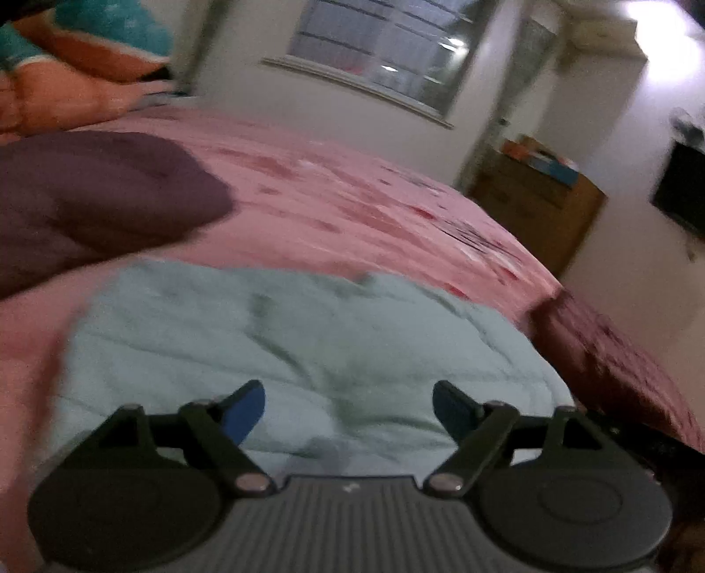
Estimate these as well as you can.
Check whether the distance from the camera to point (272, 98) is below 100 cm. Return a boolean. False
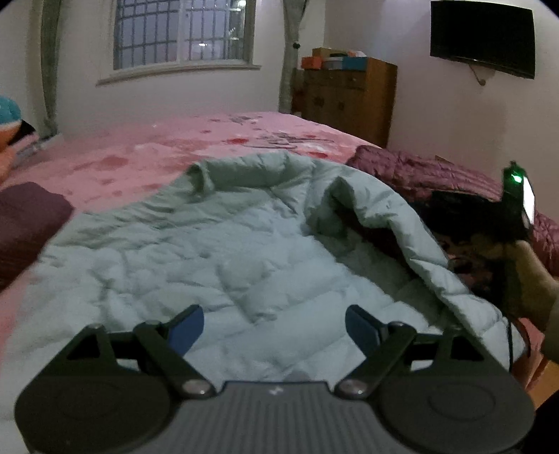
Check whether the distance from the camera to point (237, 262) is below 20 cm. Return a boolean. False
